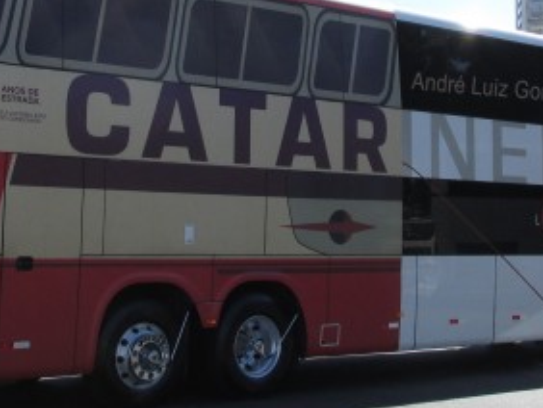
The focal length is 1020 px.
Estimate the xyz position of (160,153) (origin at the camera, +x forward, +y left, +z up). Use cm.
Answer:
(895, 97, 45)

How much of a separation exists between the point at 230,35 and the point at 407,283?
339 centimetres

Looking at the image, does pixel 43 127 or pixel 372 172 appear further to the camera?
pixel 372 172

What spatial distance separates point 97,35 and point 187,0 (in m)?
1.01

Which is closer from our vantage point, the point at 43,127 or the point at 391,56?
the point at 43,127

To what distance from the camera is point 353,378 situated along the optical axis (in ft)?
37.8

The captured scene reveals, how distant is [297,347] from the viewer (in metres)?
10.2

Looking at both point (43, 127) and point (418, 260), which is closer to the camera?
point (43, 127)

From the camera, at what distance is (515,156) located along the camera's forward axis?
12.1m

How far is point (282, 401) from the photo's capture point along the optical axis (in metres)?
9.79

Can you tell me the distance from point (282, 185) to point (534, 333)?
436 centimetres

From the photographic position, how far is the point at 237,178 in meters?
9.53

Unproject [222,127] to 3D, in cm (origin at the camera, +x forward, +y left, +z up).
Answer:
(936, 45, 70)

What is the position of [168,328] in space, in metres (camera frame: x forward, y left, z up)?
(9.20, 0.92, -1.10)

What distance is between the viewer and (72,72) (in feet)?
27.5

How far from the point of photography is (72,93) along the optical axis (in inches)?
330

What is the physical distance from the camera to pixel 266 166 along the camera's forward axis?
9724 mm

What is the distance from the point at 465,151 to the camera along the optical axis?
11.5 m

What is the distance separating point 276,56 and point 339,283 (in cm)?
238

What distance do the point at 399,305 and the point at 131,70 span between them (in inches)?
157

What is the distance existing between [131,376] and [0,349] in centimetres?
131
